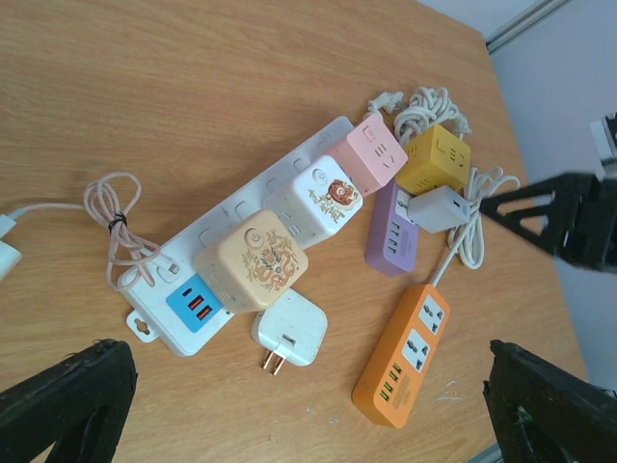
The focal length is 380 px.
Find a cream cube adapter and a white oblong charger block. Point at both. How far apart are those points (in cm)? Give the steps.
Cream cube adapter: at (262, 260), depth: about 26.0 cm
White oblong charger block: at (436, 207), depth: about 41.9 cm
Offset across the image: about 18.1 cm
Depth offset = 41.9 - 26.0 = 15.9 cm
Distance = sqrt(offset across the image^2 + depth offset^2) = sqrt(18.1^2 + 15.9^2) = 24.1 cm
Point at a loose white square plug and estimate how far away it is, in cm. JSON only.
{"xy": [287, 330], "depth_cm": 33.8}
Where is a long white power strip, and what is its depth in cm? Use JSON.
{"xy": [275, 178], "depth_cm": 35.7}
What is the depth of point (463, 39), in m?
0.72
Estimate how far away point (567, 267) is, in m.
0.70
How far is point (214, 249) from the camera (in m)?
0.25
